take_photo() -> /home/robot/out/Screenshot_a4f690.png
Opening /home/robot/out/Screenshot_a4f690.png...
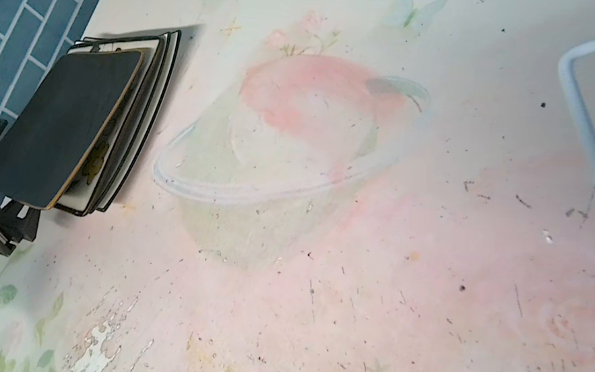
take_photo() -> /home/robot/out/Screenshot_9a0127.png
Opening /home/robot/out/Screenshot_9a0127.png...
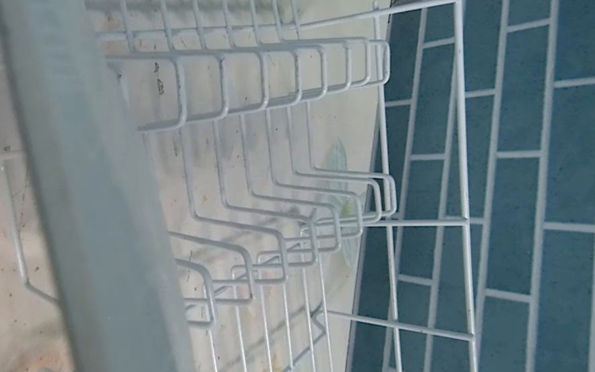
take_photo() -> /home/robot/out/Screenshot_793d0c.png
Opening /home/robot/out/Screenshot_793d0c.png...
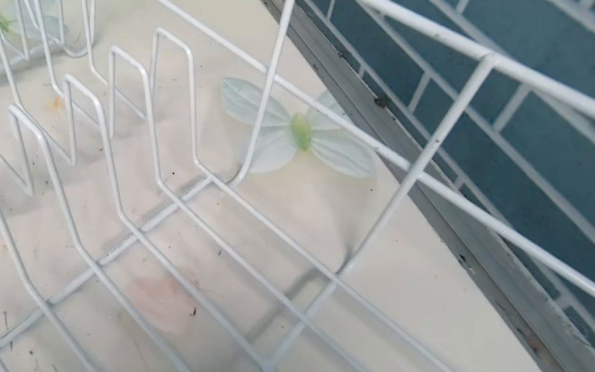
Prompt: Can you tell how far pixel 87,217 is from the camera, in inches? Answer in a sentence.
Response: I'd estimate 9.0 inches.

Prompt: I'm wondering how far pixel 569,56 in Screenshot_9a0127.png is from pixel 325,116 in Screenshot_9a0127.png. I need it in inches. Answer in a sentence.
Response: The distance is about 9.7 inches.

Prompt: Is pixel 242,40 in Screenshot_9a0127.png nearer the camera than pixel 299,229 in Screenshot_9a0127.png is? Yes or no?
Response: yes

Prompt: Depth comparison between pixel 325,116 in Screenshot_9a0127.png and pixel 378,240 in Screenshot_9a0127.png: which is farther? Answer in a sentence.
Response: Pixel 378,240 in Screenshot_9a0127.png is the farther one.

